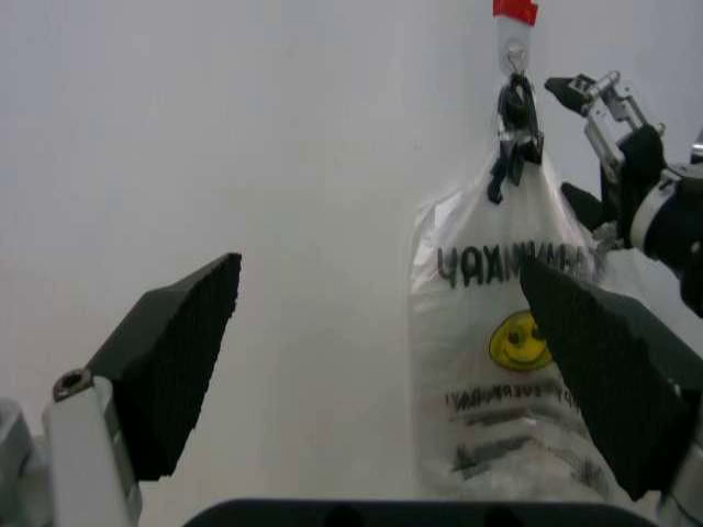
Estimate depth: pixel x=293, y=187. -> About 17.6 in.
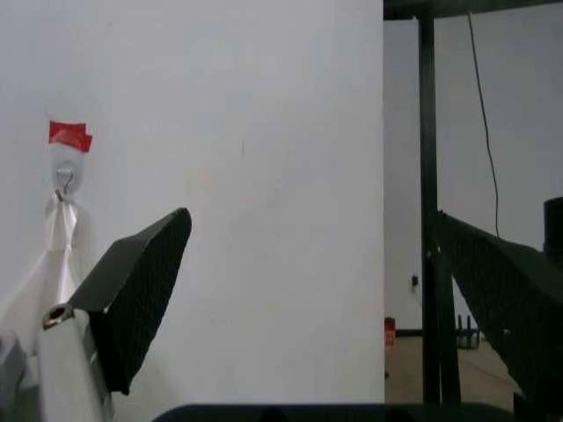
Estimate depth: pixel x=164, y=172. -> About 17.6 in.
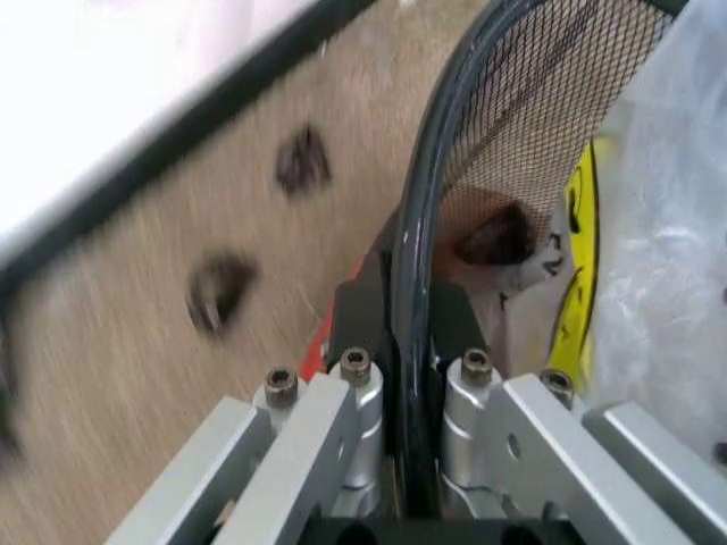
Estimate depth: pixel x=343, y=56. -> About 17.0 in.
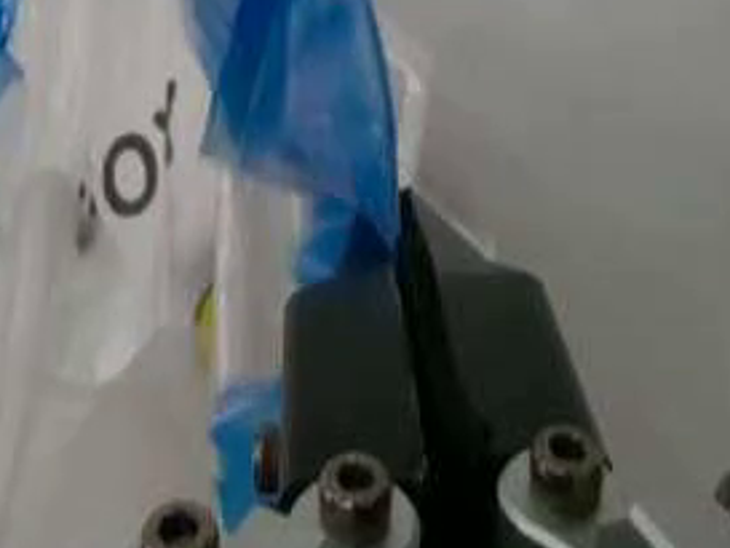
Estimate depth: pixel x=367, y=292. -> About 4.9 in.
